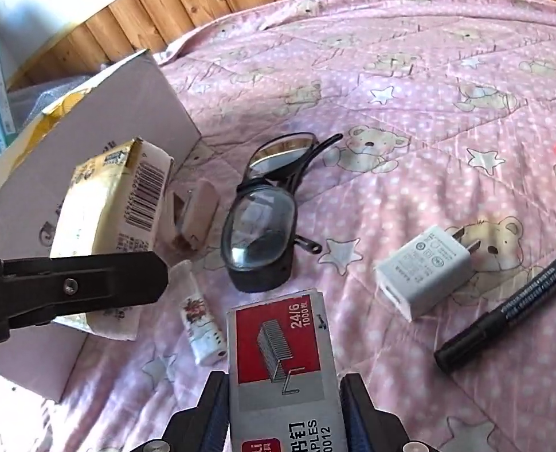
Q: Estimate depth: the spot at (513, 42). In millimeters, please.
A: 333 millimeters
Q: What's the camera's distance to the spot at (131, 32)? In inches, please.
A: 26.9 inches
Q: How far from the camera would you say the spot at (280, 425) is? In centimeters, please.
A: 9.7 centimeters
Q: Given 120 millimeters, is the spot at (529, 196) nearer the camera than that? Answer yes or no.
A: no
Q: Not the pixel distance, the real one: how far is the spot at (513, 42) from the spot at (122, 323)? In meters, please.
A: 0.499 meters
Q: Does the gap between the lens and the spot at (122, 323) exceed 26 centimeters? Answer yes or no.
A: no
